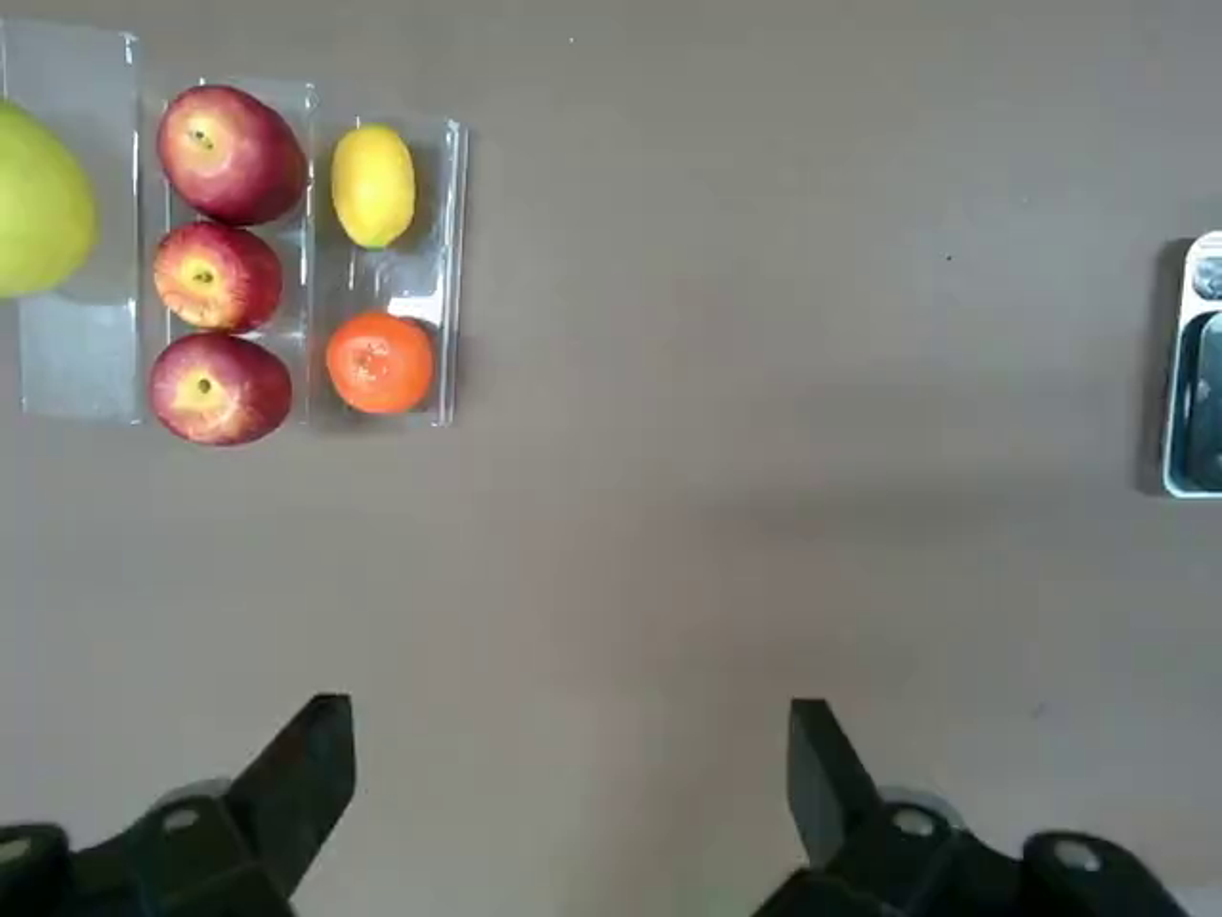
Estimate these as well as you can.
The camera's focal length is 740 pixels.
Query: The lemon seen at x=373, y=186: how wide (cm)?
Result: 5.9 cm
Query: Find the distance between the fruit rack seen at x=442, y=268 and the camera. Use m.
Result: 0.582 m
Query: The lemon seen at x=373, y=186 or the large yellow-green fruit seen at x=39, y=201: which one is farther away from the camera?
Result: the lemon
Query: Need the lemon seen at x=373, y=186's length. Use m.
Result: 0.085 m
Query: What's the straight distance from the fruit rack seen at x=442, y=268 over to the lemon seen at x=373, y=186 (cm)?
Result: 8.9 cm
